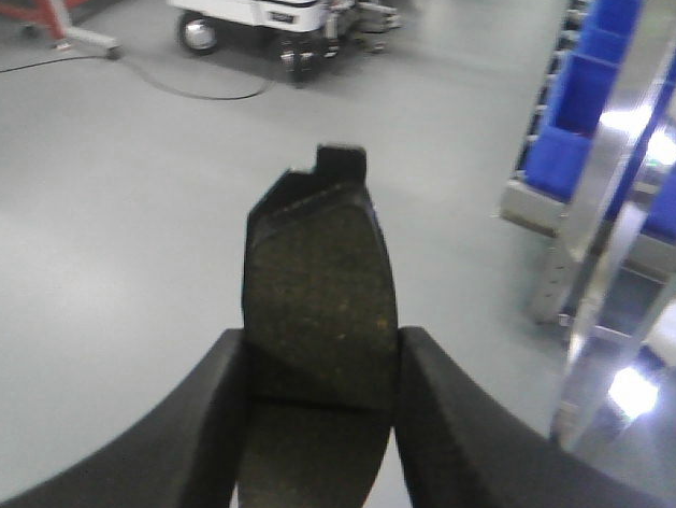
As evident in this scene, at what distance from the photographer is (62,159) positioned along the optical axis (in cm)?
179.5

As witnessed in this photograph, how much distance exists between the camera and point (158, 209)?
1.621m

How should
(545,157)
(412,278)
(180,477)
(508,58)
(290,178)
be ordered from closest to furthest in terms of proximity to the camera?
(180,477)
(290,178)
(545,157)
(412,278)
(508,58)

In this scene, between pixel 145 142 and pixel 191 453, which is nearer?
pixel 191 453

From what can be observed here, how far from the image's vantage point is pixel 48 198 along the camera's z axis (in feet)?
5.462

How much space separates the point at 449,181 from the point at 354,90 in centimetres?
63.0

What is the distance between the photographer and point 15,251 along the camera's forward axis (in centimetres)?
151.0

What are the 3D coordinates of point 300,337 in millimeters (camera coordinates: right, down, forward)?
(-8, 18, 116)

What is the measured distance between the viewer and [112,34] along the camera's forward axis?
2406mm

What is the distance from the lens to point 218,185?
1.691 meters

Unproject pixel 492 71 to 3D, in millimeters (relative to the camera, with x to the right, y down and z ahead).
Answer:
(637, -752, 2175)

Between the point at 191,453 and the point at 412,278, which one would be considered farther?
the point at 412,278

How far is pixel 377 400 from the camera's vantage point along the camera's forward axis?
0.390ft

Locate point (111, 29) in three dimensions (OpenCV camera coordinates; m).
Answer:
(-1.069, -1.057, 2.441)

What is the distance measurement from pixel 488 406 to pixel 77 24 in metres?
2.940

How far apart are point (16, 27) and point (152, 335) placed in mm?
2044

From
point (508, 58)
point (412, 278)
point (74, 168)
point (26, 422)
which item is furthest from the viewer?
point (508, 58)

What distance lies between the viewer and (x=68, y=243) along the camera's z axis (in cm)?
152.9

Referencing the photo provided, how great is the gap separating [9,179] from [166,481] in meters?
1.996

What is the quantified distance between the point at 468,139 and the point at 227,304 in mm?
1031

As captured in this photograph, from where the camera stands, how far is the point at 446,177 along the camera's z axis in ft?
5.588

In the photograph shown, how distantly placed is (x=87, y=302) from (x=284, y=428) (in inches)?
55.95

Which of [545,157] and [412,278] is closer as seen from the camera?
[545,157]
